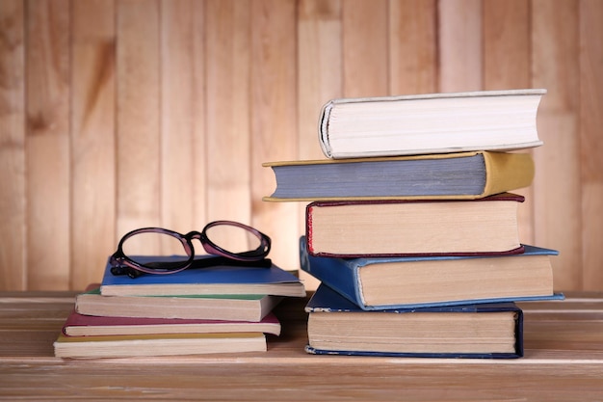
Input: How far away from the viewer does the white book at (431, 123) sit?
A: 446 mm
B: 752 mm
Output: B
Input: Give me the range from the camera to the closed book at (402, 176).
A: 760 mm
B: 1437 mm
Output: A
